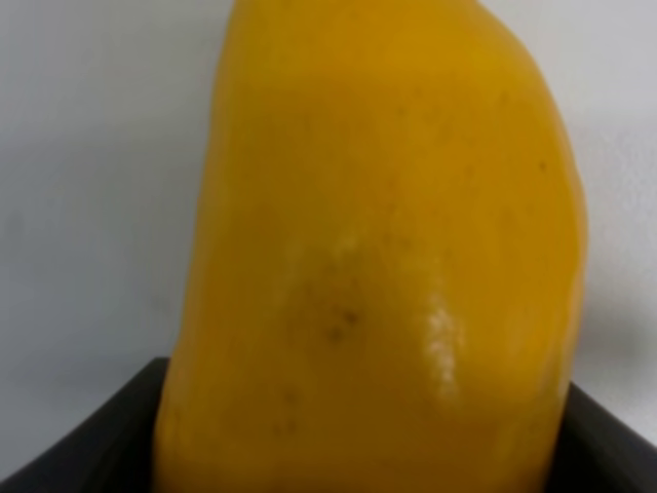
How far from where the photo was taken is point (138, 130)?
13.1 cm

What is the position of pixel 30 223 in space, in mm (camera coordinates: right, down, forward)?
(-65, -5, 137)

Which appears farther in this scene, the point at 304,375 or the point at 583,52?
the point at 583,52

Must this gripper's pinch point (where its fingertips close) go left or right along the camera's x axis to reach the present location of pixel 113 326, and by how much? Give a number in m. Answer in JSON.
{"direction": "left", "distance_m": 0.050}

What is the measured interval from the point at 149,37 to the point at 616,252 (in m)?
0.102

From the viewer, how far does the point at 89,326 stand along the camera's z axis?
139mm

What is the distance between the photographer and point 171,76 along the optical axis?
0.129 meters

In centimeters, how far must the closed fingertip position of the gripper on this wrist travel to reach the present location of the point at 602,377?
5.2

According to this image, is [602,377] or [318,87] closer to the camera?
[318,87]

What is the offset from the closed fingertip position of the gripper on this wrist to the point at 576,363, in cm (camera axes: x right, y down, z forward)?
(4.6, -0.7, 0.5)

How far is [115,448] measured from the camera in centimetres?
9.2

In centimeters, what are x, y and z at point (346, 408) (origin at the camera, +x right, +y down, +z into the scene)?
(0.2, 2.1, 8.2)

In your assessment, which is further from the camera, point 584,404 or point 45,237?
point 45,237

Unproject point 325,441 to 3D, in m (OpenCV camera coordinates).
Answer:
(-0.001, 0.025, 0.082)

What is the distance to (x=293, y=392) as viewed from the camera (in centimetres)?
8.2

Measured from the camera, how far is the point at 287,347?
0.267 ft

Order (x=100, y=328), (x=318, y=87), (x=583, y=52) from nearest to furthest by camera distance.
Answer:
(x=318, y=87)
(x=583, y=52)
(x=100, y=328)

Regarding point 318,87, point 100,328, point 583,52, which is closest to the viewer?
point 318,87

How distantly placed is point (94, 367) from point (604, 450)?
0.104 meters

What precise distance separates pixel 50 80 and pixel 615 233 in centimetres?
11.8

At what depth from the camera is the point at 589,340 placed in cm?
12.4

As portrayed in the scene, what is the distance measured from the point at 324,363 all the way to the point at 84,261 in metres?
0.077

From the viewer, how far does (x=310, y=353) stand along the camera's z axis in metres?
0.081

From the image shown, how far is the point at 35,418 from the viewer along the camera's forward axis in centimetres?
14.4

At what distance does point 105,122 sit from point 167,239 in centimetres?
2.8
